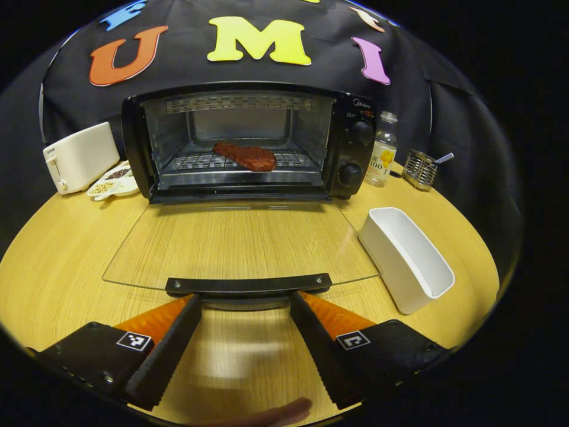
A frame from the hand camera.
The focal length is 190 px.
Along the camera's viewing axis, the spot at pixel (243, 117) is 38 centimetres out.
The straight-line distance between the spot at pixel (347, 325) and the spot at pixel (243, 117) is 46 centimetres.
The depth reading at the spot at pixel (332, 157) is 23 centimetres.
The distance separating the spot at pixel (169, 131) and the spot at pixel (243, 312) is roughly 31 centimetres.
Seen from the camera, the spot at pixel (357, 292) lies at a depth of 17 centimetres.
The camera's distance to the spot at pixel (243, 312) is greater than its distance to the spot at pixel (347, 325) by 5 centimetres.
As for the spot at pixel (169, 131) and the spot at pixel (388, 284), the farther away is the spot at pixel (169, 131).
